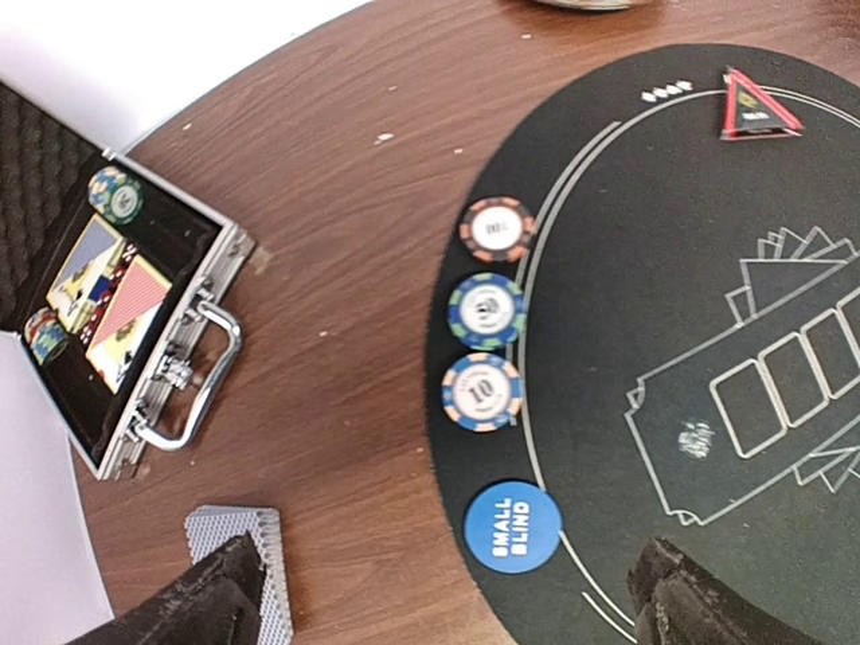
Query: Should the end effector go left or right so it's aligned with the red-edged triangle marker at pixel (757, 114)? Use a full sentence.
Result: In the photo, the red-edged triangle marker at pixel (757, 114) is found to the right of the gripper.
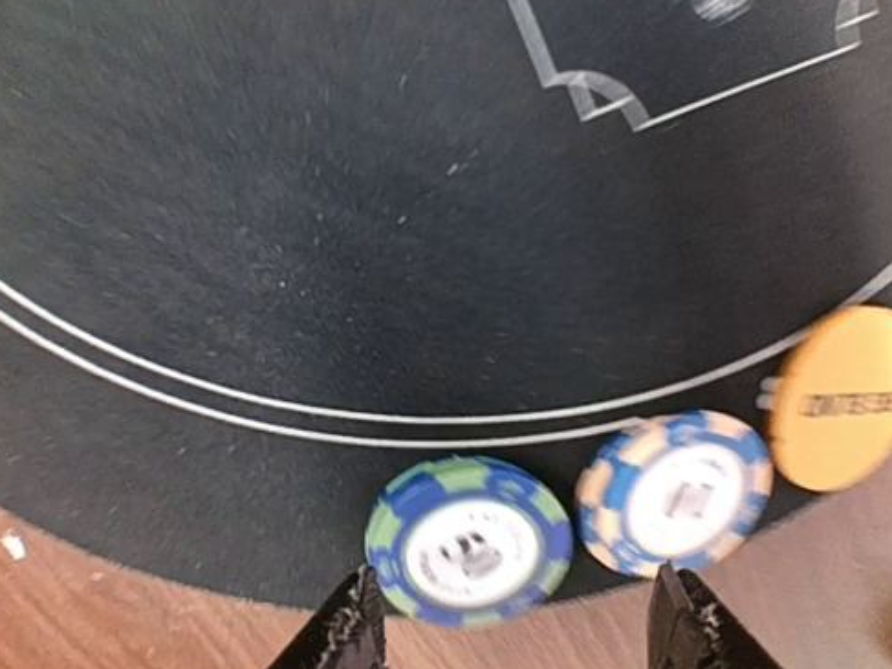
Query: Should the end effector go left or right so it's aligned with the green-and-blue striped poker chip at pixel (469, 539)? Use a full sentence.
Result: In the photo, the green-and-blue striped poker chip at pixel (469, 539) is found to the left of the gripper.
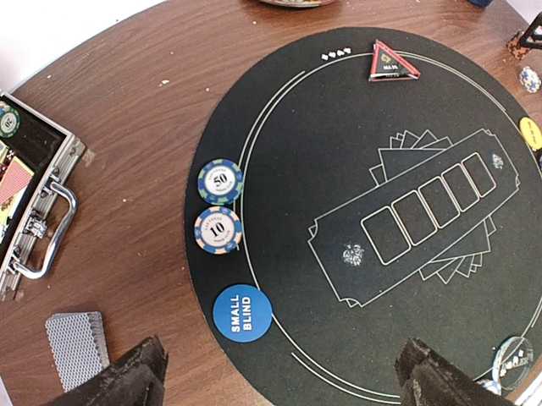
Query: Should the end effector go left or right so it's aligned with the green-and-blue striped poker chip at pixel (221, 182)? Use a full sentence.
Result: In the photo, the green-and-blue striped poker chip at pixel (221, 182) is found to the left of the gripper.
